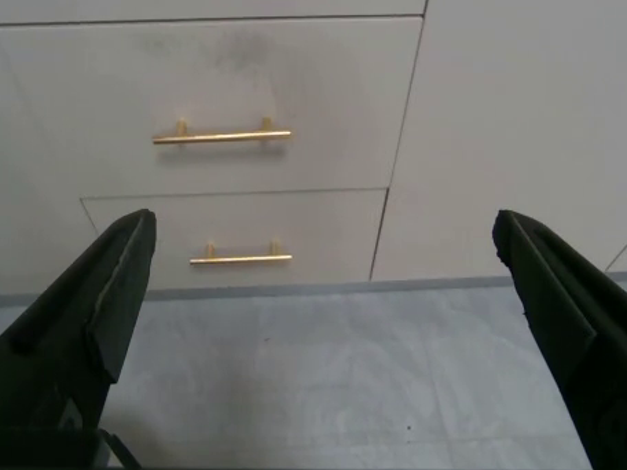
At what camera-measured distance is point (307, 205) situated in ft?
2.082

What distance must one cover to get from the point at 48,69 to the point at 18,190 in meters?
0.204

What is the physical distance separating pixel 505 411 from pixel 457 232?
0.281 metres

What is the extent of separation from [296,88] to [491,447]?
57.1 cm

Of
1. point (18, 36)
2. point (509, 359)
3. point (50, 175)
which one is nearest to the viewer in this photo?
point (18, 36)

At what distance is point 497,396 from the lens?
2.327ft

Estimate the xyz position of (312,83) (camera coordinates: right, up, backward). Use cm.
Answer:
(-0.1, 16.2, -47.7)

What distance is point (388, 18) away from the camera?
0.428 meters

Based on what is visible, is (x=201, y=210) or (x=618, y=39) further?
(x=201, y=210)

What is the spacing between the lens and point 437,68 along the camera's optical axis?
477 millimetres

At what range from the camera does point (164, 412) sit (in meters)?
0.673

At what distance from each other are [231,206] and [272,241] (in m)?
0.099

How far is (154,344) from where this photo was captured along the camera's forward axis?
0.743 m

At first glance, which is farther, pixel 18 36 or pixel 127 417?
pixel 127 417

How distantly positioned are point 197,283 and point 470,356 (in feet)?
1.552

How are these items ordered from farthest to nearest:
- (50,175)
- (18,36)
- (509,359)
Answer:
1. (509,359)
2. (50,175)
3. (18,36)

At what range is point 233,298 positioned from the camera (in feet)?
2.630

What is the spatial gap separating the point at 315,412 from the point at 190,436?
0.615 feet

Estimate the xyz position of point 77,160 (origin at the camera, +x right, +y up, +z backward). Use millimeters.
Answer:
(-287, 91, -531)

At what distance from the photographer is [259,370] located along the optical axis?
2.359 ft

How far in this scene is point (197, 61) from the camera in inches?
17.45

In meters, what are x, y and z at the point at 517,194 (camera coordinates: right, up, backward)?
(0.292, 0.059, -0.655)
